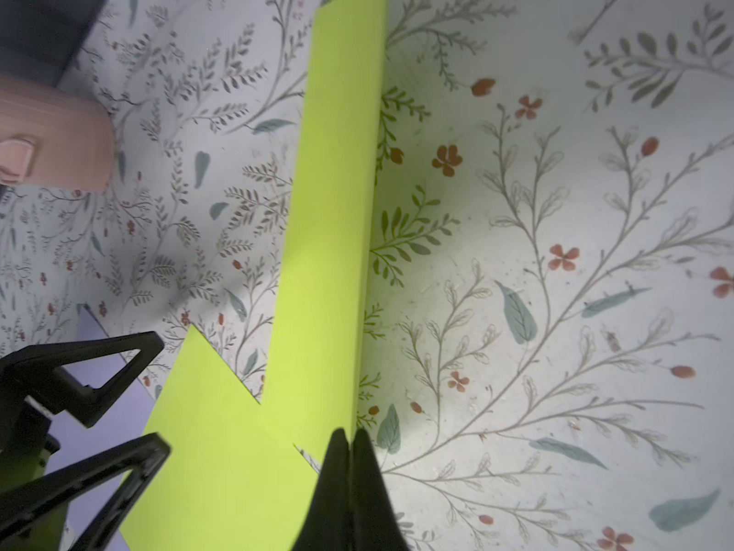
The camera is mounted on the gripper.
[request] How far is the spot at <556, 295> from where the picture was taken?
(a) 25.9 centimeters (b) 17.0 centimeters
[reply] b
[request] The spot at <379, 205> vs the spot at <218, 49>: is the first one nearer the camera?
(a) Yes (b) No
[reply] a
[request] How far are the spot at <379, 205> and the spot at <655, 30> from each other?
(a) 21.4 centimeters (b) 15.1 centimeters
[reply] b
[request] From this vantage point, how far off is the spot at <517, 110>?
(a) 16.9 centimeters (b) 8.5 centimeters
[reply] a
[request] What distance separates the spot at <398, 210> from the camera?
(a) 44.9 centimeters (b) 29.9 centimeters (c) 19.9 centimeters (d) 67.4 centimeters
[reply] c
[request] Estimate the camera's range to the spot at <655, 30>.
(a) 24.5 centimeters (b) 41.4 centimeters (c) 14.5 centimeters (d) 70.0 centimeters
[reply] c
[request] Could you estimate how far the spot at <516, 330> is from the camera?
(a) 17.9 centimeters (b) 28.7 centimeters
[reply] a
